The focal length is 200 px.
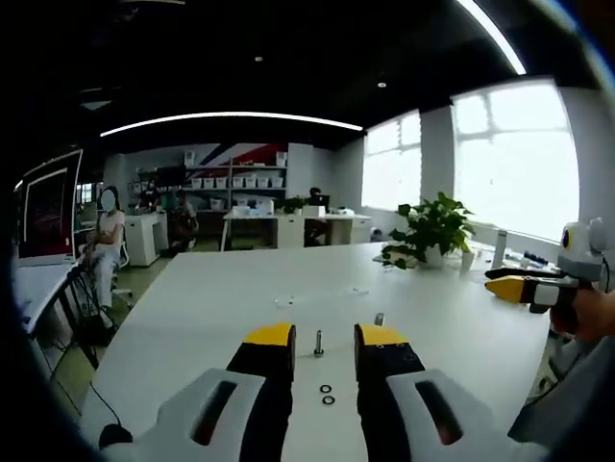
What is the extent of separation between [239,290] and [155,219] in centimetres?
367.7

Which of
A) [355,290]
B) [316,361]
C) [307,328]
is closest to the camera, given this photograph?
[316,361]

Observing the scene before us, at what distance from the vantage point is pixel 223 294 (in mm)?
537

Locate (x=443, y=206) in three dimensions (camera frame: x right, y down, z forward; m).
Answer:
(0.551, -0.124, 0.784)

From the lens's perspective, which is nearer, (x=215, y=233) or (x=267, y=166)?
(x=215, y=233)

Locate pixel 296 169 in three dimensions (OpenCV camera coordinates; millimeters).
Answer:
(-686, -1819, 5520)

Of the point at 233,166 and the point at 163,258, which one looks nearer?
the point at 163,258

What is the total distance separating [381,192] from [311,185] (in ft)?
7.65

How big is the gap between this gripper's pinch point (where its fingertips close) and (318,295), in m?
0.48

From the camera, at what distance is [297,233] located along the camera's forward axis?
3575mm

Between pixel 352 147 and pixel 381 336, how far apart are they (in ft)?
18.45

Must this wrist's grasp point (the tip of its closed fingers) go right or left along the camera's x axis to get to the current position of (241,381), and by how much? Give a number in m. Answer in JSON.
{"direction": "left", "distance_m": 0.023}

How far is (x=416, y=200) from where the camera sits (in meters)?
3.20

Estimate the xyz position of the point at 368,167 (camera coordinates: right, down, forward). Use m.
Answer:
(1.145, -1.579, 4.572)

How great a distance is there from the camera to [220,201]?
4778 mm

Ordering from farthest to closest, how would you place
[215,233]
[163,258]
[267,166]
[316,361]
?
[267,166] → [215,233] → [163,258] → [316,361]

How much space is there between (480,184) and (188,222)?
533.3 cm

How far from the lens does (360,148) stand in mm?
4742

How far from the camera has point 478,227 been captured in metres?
1.92

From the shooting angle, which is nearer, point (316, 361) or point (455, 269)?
point (316, 361)

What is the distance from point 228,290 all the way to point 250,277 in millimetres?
123

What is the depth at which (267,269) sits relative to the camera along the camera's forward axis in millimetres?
776

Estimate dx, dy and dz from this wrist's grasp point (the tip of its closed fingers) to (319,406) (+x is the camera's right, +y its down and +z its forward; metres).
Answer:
(0.001, 0.197, 0.089)

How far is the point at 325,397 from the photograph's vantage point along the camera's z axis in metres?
0.23

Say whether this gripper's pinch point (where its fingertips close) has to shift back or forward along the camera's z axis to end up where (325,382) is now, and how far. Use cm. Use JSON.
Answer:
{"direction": "forward", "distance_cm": 13.9}

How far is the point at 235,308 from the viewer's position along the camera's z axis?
0.47 metres

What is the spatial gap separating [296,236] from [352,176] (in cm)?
258.7
